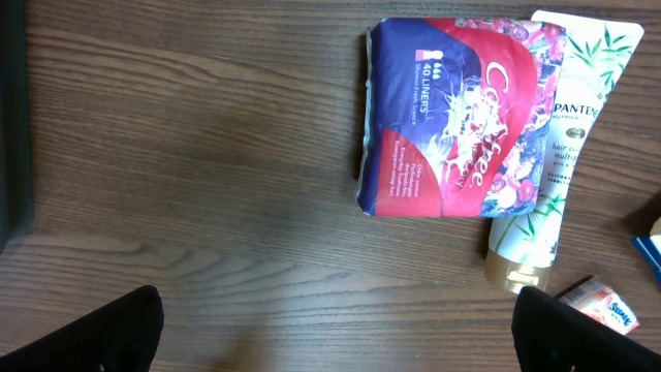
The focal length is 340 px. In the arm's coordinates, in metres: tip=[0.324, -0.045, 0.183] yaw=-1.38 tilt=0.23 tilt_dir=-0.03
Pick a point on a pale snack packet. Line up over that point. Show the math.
Pale snack packet: pixel (593, 298)
Where the gripper would land: (318, 173)
Offset right in the picture ≈ 0.249 m
Offset up in the picture ≈ -0.111 m
Picture right, in the arm's axes = (cos(yaw), sin(yaw)) = (cos(-1.38), sin(-1.38)) = (0.190, -0.982)
Picture up, in the arm's axes = (-sin(yaw), cos(yaw)) = (0.982, 0.190)
Move = offset right * picture right + offset up * picture up = 0.249 * (0.190, -0.982) + (-0.111) * (0.982, 0.190) = (-0.062, -0.266) m
New position = tip + move = (0.324, -0.045) + (-0.062, -0.266) = (0.262, -0.311) m
Length of the move = sqrt((-0.062)^2 + (-0.266)^2) = 0.273 m
Already lined up (within 0.02 m)? 0.273 >= 0.02, so no
